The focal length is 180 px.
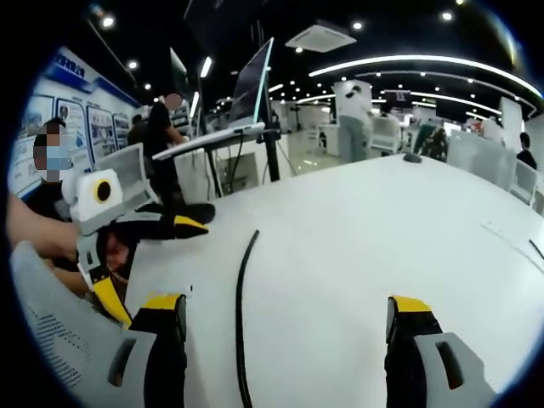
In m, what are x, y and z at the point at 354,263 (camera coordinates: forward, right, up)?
(0.189, 0.087, -0.060)

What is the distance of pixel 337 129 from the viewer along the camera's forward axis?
3.529 meters

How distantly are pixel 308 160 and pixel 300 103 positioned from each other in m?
2.642

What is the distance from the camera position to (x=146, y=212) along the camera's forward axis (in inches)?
7.71

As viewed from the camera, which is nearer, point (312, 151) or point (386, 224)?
point (386, 224)

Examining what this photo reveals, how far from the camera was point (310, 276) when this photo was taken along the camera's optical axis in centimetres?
18.1

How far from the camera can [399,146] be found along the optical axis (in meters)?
2.221

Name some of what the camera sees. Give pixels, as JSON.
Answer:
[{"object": "cable", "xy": [239, 299]}]

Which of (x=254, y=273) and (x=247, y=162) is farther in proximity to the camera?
(x=247, y=162)

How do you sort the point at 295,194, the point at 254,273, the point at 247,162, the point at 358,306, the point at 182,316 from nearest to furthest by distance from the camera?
the point at 182,316 < the point at 358,306 < the point at 254,273 < the point at 295,194 < the point at 247,162

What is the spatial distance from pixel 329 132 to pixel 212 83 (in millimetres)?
3449

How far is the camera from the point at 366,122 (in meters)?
2.796

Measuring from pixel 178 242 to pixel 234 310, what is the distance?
17.0 centimetres

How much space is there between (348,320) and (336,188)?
0.989 ft

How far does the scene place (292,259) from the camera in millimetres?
209

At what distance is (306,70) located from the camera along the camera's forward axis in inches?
165.12

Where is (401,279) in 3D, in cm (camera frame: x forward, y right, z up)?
(15.2, 13.4, -7.5)

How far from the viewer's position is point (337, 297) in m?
0.153
